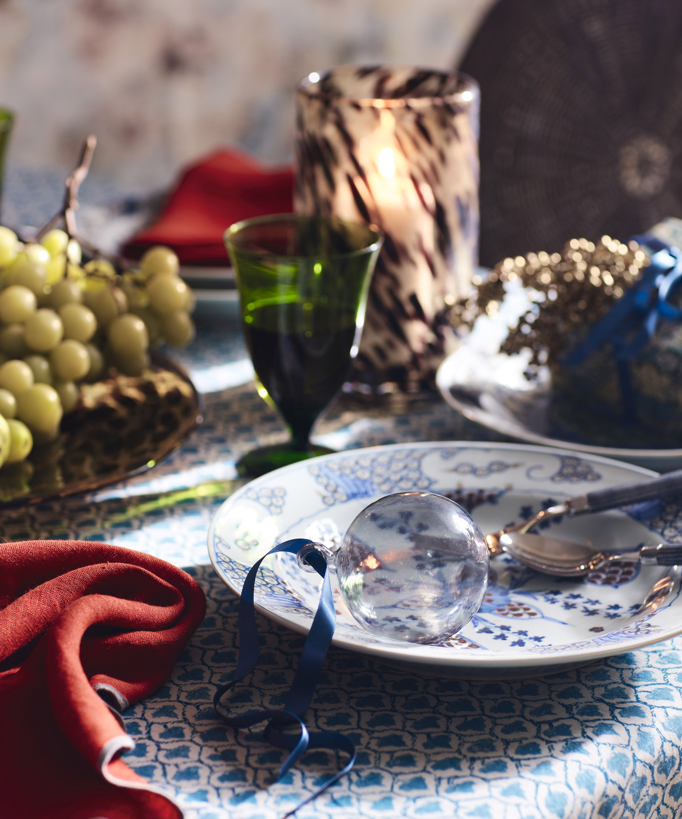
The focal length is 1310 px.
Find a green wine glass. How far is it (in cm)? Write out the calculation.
Location: (299, 317)
Edges: (289, 462), (309, 216)
Size in the image = sqrt((309 - 289)**2 + (462 - 216)**2) = 247 px
Physical size ~ 13.7 cm
Depth = focal length * physical size / size in the image = 1310 * 13.7 / 247 = 72.7 cm
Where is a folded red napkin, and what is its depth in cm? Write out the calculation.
Location: (215, 205)
Edges: (129, 256), (289, 168)
Size in the image = sqrt((289 - 129)**2 + (256 - 168)**2) = 183 px
Physical size ~ 14.9 cm
Depth = focal length * physical size / size in the image = 1310 * 14.9 / 183 = 106.7 cm
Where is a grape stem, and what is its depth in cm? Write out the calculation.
Location: (74, 205)
Edges: (67, 264), (85, 140)
Size in the image = sqrt((85 - 67)**2 + (264 - 140)**2) = 125 px
Physical size ~ 7.4 cm
Depth = focal length * physical size / size in the image = 1310 * 7.4 / 125 = 77.6 cm
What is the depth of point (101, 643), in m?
0.573
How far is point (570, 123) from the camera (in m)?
1.264
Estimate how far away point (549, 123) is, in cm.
125.9
